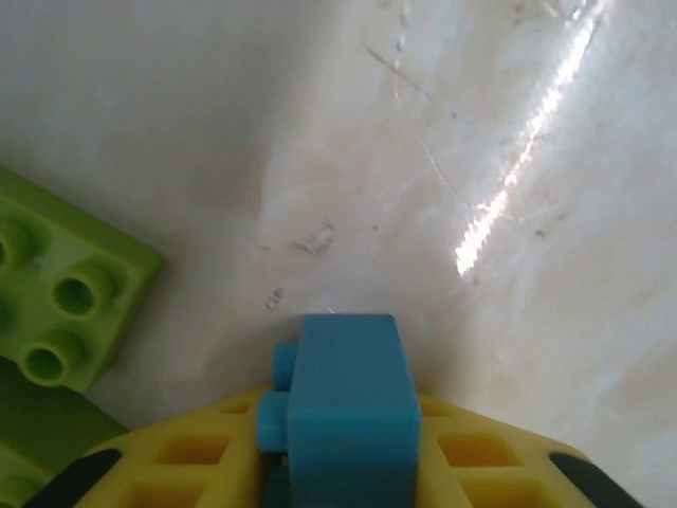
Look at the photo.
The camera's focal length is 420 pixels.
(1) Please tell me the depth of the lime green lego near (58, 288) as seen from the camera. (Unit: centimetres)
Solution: Roughly 7.4 cm.
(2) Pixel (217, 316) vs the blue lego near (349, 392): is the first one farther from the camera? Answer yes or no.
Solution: yes
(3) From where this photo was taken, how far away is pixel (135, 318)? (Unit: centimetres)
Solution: I'd estimate 8.8 cm.
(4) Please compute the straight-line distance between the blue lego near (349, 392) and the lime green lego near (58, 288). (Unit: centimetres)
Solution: About 5.5 cm, straight-line.
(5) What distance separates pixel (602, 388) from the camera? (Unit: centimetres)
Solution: I'd say 9.3 cm.
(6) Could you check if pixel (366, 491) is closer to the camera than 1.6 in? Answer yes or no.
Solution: no
